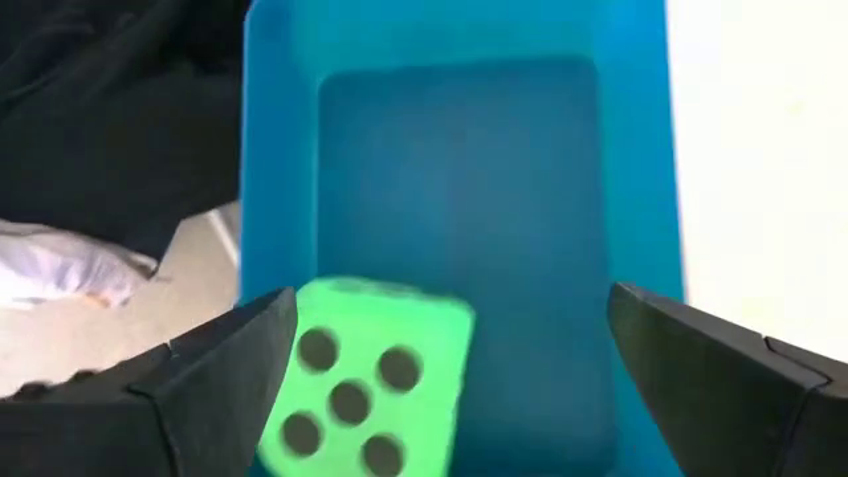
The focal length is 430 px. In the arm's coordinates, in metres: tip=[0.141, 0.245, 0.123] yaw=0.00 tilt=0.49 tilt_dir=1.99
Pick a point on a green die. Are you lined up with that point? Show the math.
Green die: at (384, 345)
Spot straight below the gripper: (492, 289)
Offset right in the image: about -0.046 m
Offset up in the image: about -0.024 m
Image right, in the arm's axes = (cos(yaw), sin(yaw)) = (cos(0.00), sin(0.00)) = (1.000, 0.000)
Image up, in the arm's axes = (-sin(yaw), cos(yaw)) = (0.000, 1.000)
Move = offset right * image right + offset up * image up = -0.046 * (1.000, 0.000) + (-0.024) * (0.000, 1.000) = (-0.046, -0.024) m
New position = tip + move = (0.141, 0.245) + (-0.046, -0.024) = (0.095, 0.221) m
Length of the move = sqrt((-0.046)^2 + (-0.024)^2) = 0.052 m
Lined up (within 0.02 m)? 0.052 >= 0.02, so no
